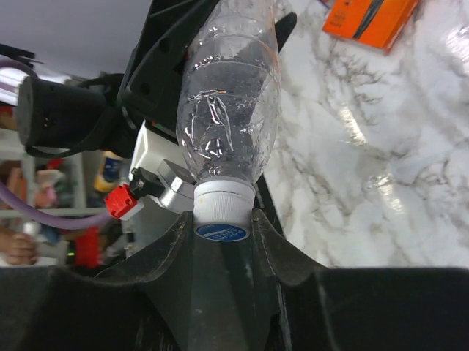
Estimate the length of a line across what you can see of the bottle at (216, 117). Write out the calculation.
Actual size ≈ 5.7 cm
Endpoints: (177, 114), (276, 123)
Size in pixels = √((276 - 177)² + (123 - 114)²) = 99 px
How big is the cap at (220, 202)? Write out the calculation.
Actual size ≈ 2.8 cm
Endpoints: (194, 202), (253, 204)
Size in pixels = √((253 - 194)² + (204 - 202)²) = 59 px
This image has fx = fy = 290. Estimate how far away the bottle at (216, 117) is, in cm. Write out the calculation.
Depth = focal length × actual size / size in pixels = 290 × 5.7 / 99 = 16.7 cm
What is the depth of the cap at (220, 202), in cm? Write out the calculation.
Depth = focal length × actual size / size in pixels = 290 × 2.8 / 59 = 13.8 cm
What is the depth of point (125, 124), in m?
0.26
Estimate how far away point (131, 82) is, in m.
0.18
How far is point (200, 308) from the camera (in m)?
0.62
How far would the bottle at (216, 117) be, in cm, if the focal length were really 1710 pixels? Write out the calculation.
Depth = focal length × actual size / size in pixels = 1710 × 5.7 / 99 = 98.5 cm
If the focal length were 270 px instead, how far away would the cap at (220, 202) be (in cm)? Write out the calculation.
Depth = focal length × actual size / size in pixels = 270 × 2.8 / 59 = 12.8 cm
